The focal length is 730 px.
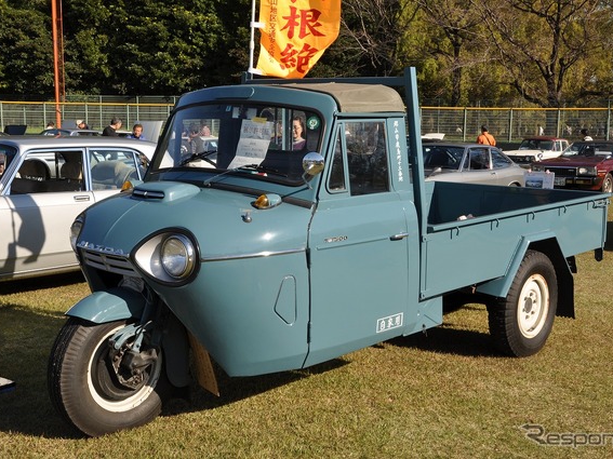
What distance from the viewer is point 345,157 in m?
4.65

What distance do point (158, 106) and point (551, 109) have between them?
18595 mm

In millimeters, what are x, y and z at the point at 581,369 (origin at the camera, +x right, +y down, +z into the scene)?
(2152, 1101, 5667)

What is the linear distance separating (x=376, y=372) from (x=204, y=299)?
2049 millimetres

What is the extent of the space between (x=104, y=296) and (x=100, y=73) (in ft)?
158

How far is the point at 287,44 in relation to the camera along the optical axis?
416 inches

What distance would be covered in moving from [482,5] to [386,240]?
3058 cm

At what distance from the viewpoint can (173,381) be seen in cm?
447

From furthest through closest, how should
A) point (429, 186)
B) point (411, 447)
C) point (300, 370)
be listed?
point (429, 186)
point (300, 370)
point (411, 447)

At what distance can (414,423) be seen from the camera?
15.2ft

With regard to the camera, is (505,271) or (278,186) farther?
(505,271)

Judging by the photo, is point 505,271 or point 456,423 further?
point 505,271

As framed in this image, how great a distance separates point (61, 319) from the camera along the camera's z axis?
6.98m

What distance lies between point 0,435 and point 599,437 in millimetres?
3648

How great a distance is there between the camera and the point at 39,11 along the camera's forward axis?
50714 mm

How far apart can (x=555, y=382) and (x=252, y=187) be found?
2.74 m

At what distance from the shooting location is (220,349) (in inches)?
160

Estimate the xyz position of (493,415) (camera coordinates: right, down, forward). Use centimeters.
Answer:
(124, 123, 478)

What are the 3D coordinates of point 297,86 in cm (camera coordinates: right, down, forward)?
(-6, -96, 490)

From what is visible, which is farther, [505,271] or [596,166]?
[596,166]

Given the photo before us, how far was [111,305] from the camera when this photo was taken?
416 centimetres

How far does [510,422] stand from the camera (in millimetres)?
4675

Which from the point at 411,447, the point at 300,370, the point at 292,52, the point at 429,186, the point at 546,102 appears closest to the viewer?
the point at 411,447
